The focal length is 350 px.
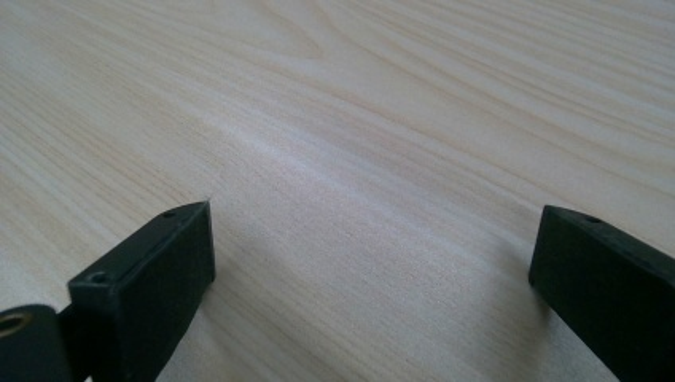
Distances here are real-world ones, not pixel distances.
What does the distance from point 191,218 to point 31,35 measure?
5.56 inches

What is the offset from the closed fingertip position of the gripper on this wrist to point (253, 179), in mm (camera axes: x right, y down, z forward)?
(-36, -10, 1)

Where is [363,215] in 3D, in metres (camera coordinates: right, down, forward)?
(0.008, 0.008, 0.107)

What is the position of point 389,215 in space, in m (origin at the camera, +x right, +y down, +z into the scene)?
(0.016, 0.008, 0.107)

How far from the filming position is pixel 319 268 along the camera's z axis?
0.327 feet

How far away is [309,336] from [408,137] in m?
0.072

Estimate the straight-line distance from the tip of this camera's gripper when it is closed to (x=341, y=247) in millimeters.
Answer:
16

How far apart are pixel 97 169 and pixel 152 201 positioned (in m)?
0.024

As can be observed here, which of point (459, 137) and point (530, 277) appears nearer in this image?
point (530, 277)

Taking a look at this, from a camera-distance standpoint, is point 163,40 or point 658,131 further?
point 163,40

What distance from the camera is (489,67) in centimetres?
13.7

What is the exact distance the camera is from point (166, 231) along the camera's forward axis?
6.8 cm

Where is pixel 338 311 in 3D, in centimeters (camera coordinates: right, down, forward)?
(0.0, 3.3, 9.4)

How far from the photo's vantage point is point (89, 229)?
0.105 metres

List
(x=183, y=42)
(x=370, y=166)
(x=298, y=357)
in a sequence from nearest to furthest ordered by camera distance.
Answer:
(x=298, y=357)
(x=370, y=166)
(x=183, y=42)

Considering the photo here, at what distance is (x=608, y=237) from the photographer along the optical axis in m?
0.065

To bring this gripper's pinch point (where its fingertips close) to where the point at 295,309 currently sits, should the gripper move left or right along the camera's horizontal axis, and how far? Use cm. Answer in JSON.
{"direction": "left", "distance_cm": 2.0}

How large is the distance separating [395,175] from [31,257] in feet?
0.370

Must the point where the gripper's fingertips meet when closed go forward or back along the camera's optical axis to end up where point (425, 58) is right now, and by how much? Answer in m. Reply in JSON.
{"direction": "forward", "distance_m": 0.027}

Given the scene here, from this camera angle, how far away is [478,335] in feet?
0.299

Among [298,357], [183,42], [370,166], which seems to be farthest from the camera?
[183,42]

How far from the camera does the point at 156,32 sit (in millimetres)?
146

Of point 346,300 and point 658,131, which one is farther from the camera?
point 658,131

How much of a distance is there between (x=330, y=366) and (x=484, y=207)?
0.215 feet

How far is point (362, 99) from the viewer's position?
129mm

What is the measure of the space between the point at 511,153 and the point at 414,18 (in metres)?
0.075

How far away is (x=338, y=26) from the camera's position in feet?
0.486
